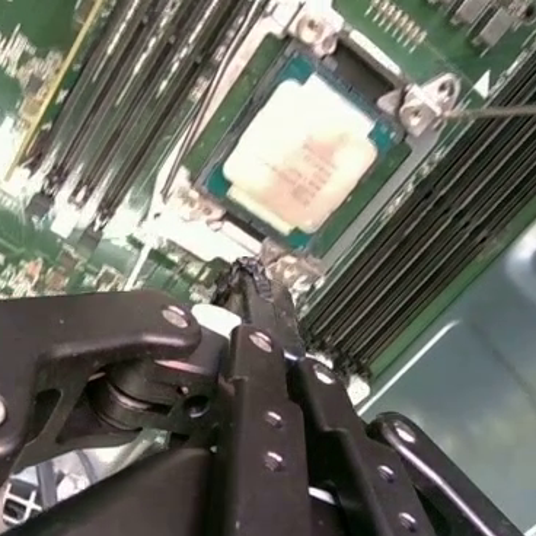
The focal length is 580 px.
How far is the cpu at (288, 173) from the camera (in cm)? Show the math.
True span ≈ 4.9 cm
Edges: (256, 216), (345, 99)
Apparent span = √((345 − 256)² + (216 − 99)²) = 147 px
Distance from the camera = focal length × true span / apparent span = 580 × 4.9 / 147 = 19.3 cm
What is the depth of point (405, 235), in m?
0.225
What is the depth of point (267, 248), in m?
0.224
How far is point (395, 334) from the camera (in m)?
0.244
